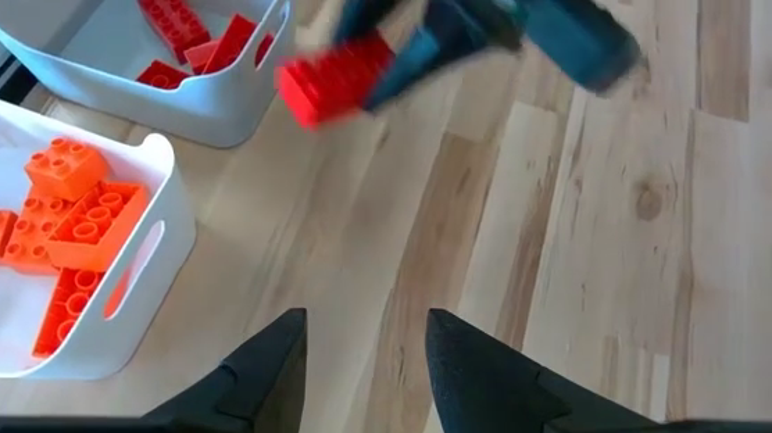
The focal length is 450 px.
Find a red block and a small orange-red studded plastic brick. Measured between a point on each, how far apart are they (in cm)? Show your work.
Red block: at (324, 82), depth ~ 20.1 cm
Small orange-red studded plastic brick: at (68, 168), depth ~ 26.6 cm
Difference across the image ~ 15.6 cm
Depth difference = 26.6 - 20.1 = 6.5 cm
Distance = sqrt(difference across the image**2 + depth difference**2) = sqrt(15.6**2 + 6.5**2) = 16.9 cm
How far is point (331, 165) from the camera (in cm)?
32.5
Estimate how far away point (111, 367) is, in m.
0.253
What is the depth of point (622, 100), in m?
0.350
